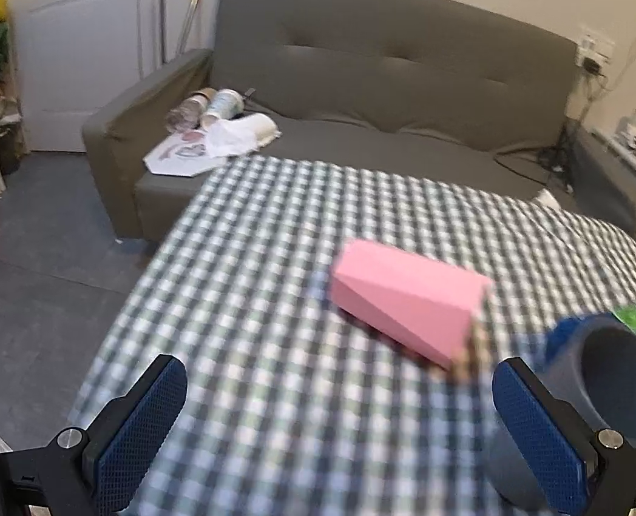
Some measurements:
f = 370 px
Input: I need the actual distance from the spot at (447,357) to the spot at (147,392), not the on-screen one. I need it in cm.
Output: roughly 17.4 centimetres
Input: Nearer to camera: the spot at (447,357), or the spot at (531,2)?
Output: the spot at (447,357)
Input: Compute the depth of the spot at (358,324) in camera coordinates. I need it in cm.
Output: roughly 26.1 centimetres
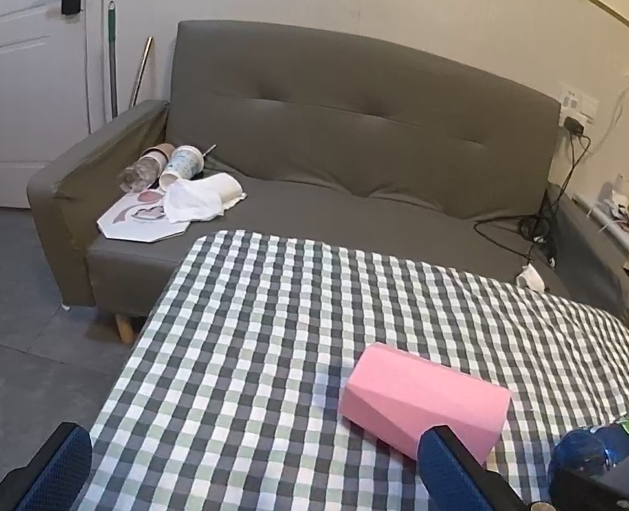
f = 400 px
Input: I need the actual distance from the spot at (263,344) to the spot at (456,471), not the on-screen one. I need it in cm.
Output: roughly 21.7 centimetres
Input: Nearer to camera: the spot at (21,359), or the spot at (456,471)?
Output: the spot at (456,471)
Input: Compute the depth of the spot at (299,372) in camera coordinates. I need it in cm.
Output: roughly 27.3 centimetres
